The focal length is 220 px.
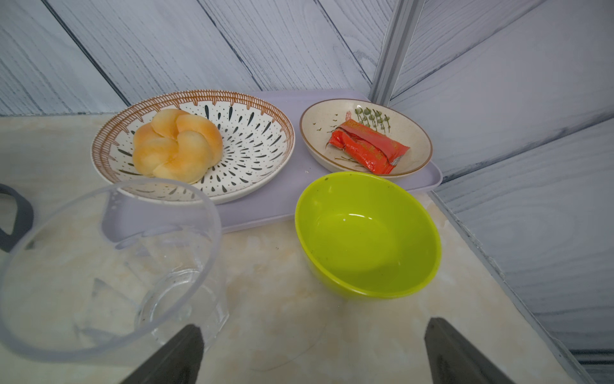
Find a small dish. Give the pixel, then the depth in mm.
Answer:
[318, 133], 309 mm

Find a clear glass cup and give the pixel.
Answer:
(109, 266)

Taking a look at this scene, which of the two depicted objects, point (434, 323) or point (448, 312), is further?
point (448, 312)

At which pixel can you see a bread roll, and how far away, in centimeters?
(178,144), 21.8 centimeters

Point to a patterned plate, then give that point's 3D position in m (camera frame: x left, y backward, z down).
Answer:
[263,106], at (0.056, -0.290, -0.124)

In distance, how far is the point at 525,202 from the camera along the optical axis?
243 millimetres

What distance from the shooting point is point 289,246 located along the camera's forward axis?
8.05 inches

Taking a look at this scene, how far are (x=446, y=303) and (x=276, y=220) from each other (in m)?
0.167

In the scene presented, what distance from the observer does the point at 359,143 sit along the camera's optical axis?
0.905 feet

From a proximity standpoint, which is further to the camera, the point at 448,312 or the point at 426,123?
the point at 426,123

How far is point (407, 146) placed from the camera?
305mm

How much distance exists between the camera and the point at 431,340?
8.3 cm

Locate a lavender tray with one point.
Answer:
[253,205]

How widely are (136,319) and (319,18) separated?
41.9 cm

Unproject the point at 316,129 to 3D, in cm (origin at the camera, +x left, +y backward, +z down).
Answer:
(-1.8, -31.3, -10.3)

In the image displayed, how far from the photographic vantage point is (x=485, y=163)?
28.1 cm

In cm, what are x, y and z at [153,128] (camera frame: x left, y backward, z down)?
(16.0, -22.8, -7.6)

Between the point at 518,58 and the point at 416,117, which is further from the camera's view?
the point at 416,117

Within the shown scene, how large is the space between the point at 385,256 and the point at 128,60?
0.416 m

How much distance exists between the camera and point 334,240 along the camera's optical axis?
204 mm

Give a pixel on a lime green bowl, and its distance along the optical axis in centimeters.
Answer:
(366, 236), 21.1 centimeters

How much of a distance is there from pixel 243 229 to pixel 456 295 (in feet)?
0.670

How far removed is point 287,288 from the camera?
0.594 ft
